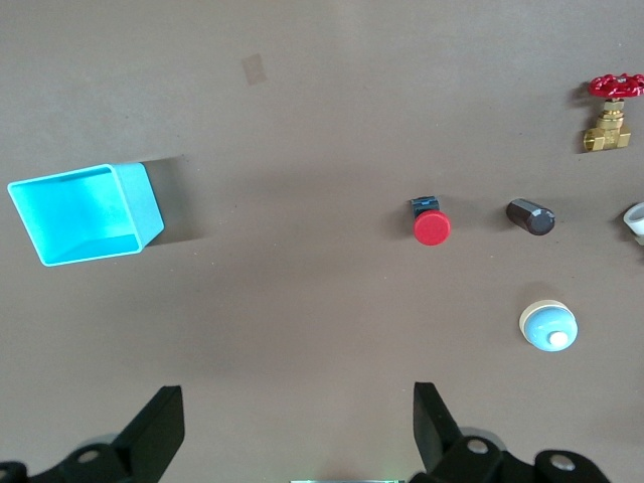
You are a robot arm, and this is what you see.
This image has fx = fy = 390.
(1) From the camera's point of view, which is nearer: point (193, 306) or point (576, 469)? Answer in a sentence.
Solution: That's point (576, 469).
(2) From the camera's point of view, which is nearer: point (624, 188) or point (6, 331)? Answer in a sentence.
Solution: That's point (624, 188).
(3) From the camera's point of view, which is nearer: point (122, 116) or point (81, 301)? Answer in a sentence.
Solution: That's point (122, 116).
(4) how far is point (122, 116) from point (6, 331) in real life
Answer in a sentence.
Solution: It comes to 0.429 m.
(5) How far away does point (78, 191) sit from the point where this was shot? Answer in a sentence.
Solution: Its depth is about 0.529 m.
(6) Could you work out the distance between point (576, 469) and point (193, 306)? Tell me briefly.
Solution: Somewhere around 0.540 m.
